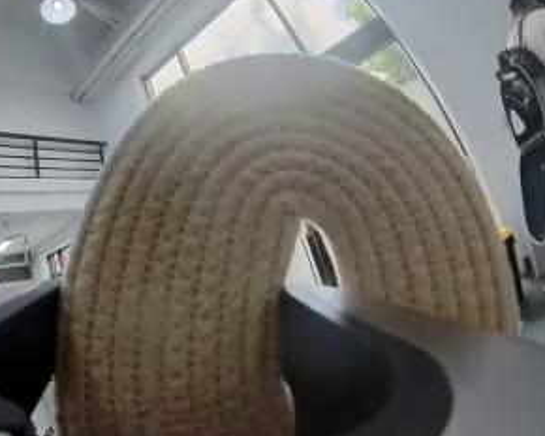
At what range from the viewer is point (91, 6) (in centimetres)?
287.3

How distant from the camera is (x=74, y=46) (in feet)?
13.163

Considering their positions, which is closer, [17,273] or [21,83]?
[21,83]

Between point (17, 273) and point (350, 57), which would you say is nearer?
point (350, 57)

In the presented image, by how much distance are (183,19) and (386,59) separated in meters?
2.893

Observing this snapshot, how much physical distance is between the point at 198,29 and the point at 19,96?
337.3cm

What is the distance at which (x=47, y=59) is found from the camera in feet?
11.902

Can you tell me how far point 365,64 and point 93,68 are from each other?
4892 millimetres

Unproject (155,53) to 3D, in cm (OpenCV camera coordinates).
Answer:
(-180.3, -268.4, 381.3)

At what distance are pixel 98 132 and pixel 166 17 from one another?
103.91 inches

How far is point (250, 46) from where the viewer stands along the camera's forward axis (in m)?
3.360

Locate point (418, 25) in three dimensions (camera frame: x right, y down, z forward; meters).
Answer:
(1.542, -1.702, 2.375)

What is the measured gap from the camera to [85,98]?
430.8 centimetres

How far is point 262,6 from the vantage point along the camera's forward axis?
3.181 m

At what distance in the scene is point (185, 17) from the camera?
337.7cm

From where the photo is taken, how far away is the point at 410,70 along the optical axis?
268.3 centimetres
